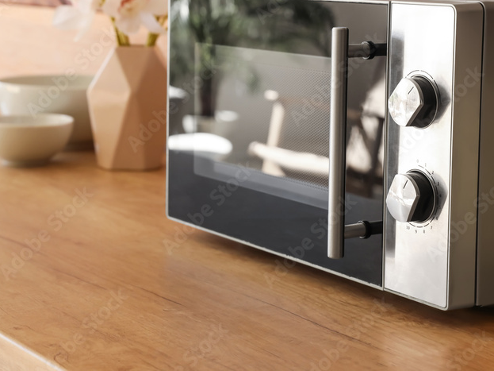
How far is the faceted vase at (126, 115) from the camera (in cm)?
247.5
